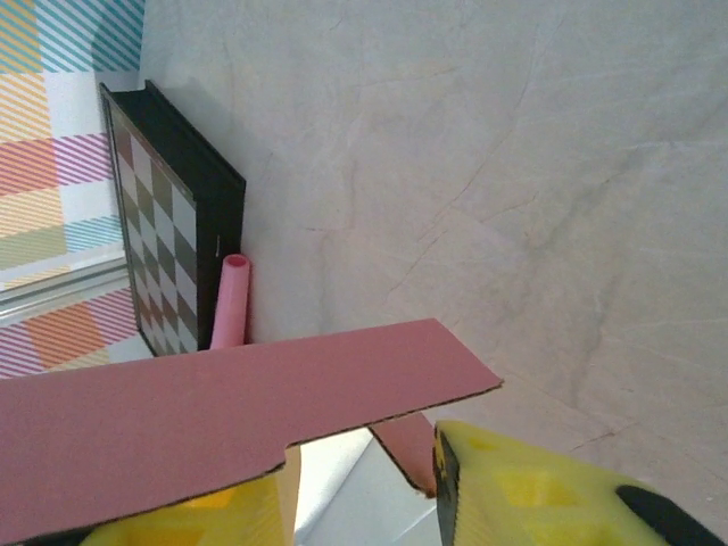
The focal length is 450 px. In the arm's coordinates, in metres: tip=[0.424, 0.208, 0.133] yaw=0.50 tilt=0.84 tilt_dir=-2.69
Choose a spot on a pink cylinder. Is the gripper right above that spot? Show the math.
Pink cylinder: pixel (231, 302)
Spot straight below the gripper: (604, 278)
Error right in the image ≈ -0.283 m
Error up in the image ≈ -0.109 m
Image right, in the arm's axes = (cos(yaw), sin(yaw)) = (cos(0.50), sin(0.50)) = (0.878, 0.479)
Image up, in the arm's axes = (-sin(yaw), cos(yaw)) = (-0.479, 0.878)
Move = error right * image right + error up * image up = -0.283 * (0.878, 0.479) + (-0.109) * (-0.479, 0.878) = (-0.196, -0.231) m
Target = tip + move = (0.424, 0.208) + (-0.196, -0.231) = (0.228, -0.023) m
Distance to move = sqrt((-0.196)^2 + (-0.231)^2) = 0.303 m
Lined up (within 0.02 m)? 0.303 >= 0.02, so no
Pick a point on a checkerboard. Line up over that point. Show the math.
Checkerboard: pixel (159, 216)
Spot straight below the gripper: (604, 278)
Error right in the image ≈ -0.352 m
Error up in the image ≈ -0.041 m (measured parallel to the ground, though from here the point appears above the landing spot)
Image right, in the arm's axes = (cos(yaw), sin(yaw)) = (cos(0.50), sin(0.50)) = (0.878, 0.479)
Image up, in the arm's axes = (-sin(yaw), cos(yaw)) = (-0.479, 0.878)
Move = error right * image right + error up * image up = -0.352 * (0.878, 0.479) + (-0.041) * (-0.479, 0.878) = (-0.289, -0.205) m
Target = tip + move = (0.424, 0.208) + (-0.289, -0.205) = (0.135, 0.003) m
Distance to move = sqrt((-0.289)^2 + (-0.205)^2) = 0.354 m
Lined up before the move (within 0.02 m)? 0.354 >= 0.02, so no
